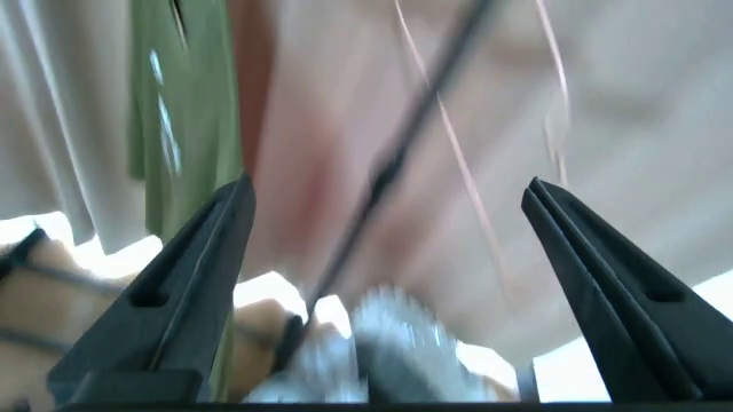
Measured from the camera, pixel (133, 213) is 922 mm away.
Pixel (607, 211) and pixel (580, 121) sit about 243 mm from each other.
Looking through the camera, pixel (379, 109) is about 605 mm away.
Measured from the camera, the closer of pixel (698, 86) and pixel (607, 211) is pixel (698, 86).
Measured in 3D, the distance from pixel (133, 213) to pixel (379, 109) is 703 mm.
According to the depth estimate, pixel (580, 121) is 630 mm from the camera.
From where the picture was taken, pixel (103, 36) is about 554 mm away.
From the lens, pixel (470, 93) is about 602 mm away.
